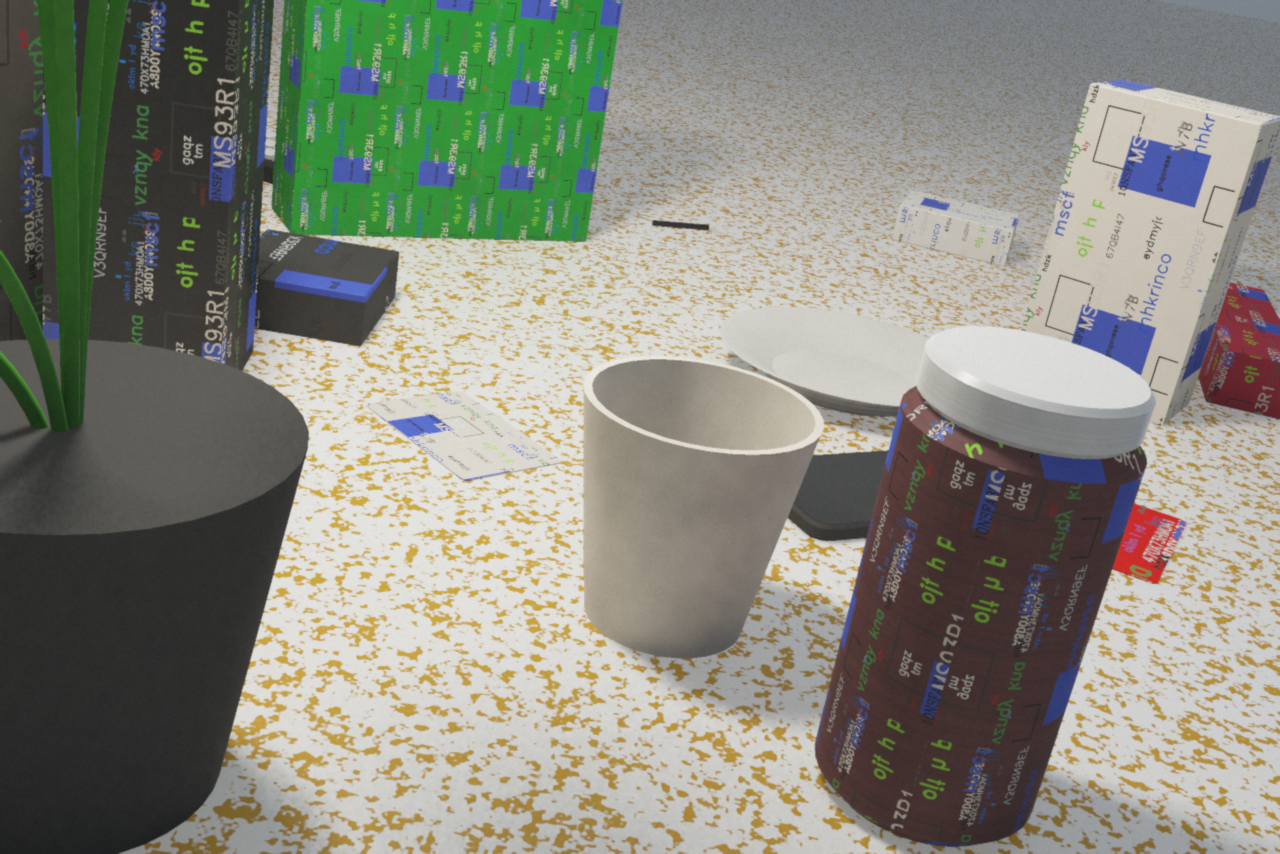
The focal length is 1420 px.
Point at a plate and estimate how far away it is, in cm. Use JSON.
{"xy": [829, 356], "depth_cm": 83.7}
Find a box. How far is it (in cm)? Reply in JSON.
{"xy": [1244, 354], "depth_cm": 86.9}
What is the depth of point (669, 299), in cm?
90.1
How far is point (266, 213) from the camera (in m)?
0.931
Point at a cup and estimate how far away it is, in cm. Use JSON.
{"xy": [685, 501], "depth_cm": 47.6}
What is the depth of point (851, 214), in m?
1.201
